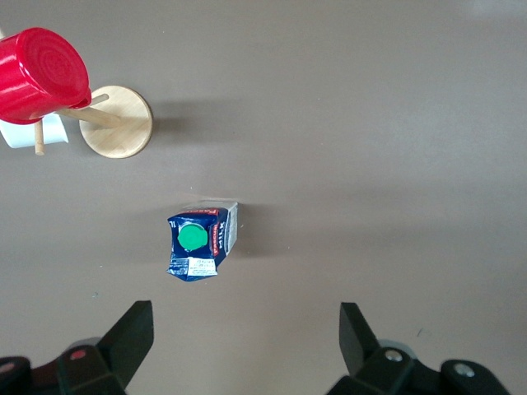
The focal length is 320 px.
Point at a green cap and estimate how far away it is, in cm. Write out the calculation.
Location: (193, 238)
Opposite edges: (178, 237), (207, 237)
Size in pixels = 207 - 178 = 29 px
Physical size: about 3.6 cm
Depth = focal length * physical size / size in pixels = 320 * 3.6 / 29 = 39.7 cm
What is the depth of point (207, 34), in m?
0.548
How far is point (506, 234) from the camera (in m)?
0.593
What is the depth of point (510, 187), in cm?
58.2
